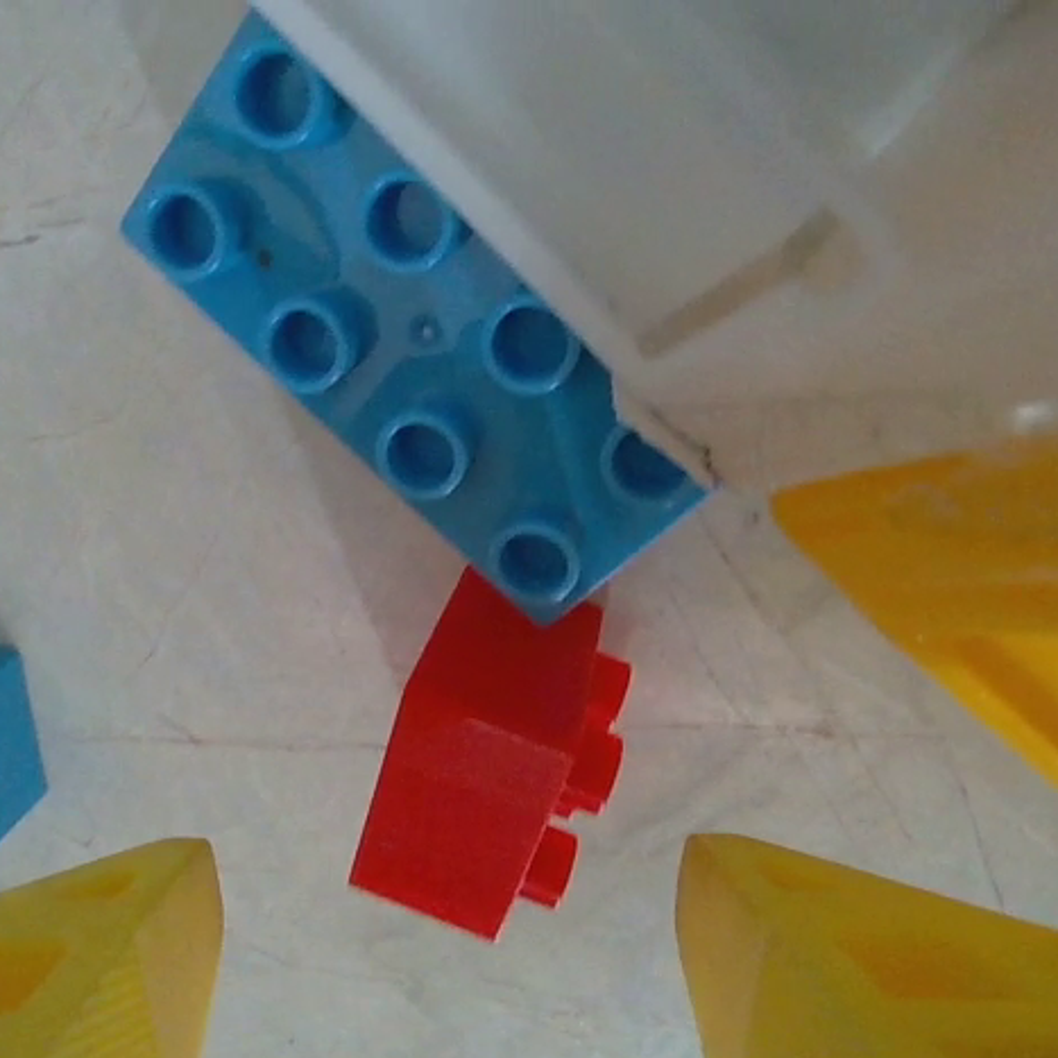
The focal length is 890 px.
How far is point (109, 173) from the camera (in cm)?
11.1
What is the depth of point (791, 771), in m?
0.12
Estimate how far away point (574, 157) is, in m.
0.06
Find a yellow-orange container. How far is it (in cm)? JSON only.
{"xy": [1007, 567], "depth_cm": 5.8}
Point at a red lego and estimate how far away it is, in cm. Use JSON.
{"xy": [476, 769], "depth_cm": 9.5}
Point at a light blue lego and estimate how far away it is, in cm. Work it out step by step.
Pixel: (408, 365)
Edge pixels: (186, 116), (627, 563)
Span in pixels = √((627 - 186)² + (563 - 116)²) = 628 px
Actual span ≈ 6.2 cm
Distance = focal length · actual span / span in pixels = 890 · 6.2 / 628 = 8.8 cm
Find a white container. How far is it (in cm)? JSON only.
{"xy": [624, 139], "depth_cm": 6.0}
